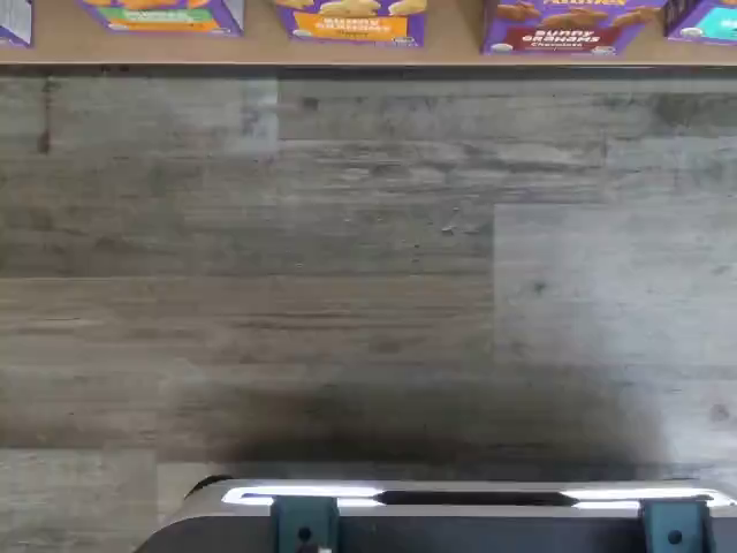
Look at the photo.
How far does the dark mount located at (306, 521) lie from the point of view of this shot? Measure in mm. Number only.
460
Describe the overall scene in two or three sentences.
The camera looks down at a grey-brown wood-plank surface. Along the top edge is a tan board with several purple snack boxes on it, some labelled Bunny Grahams. At the bottom is a dark, rounded object with a shiny rim and two dark green brackets.
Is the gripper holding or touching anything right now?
Nothing visibly held
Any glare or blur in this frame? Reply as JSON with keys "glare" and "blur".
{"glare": "bright reflections on the shiny rim at the bottom, softer sheen on the planks at right", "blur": "slightly soft overall"}
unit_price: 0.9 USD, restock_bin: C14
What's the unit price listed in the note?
The listed unit price is 0.9 USD.
